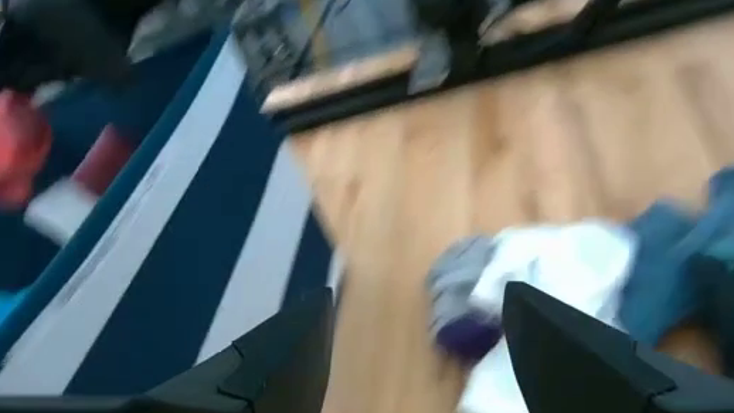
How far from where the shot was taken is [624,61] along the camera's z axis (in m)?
0.54

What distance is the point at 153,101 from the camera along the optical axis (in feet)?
1.33

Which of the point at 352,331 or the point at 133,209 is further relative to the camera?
the point at 352,331

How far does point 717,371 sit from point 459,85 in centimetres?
46.7

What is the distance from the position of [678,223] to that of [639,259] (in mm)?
39

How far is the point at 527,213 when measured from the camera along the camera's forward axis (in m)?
0.44

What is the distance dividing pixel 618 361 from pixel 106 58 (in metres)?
0.26

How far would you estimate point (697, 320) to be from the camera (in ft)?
0.92

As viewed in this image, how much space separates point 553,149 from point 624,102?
0.309 ft

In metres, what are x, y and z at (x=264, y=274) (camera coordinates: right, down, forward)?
(-0.077, 0.051, 0.346)

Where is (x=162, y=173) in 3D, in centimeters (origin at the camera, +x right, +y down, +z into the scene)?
(-11.3, -1.8, 25.7)

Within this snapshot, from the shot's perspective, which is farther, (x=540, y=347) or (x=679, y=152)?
(x=679, y=152)

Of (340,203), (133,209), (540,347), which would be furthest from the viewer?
(340,203)

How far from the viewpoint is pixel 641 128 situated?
0.46 m

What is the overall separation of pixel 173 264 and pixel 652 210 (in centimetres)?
33.4

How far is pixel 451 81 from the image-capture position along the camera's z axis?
0.65 metres

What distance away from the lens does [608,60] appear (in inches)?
21.68

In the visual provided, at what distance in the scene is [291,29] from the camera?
8.341 ft

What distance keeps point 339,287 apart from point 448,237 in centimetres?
12.6

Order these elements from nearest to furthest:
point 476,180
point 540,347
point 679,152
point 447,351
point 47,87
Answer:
point 540,347 < point 47,87 < point 447,351 < point 679,152 < point 476,180

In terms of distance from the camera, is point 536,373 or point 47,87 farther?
point 47,87

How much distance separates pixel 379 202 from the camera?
0.55 metres

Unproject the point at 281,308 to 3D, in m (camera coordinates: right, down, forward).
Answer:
(-0.067, 0.081, 0.362)
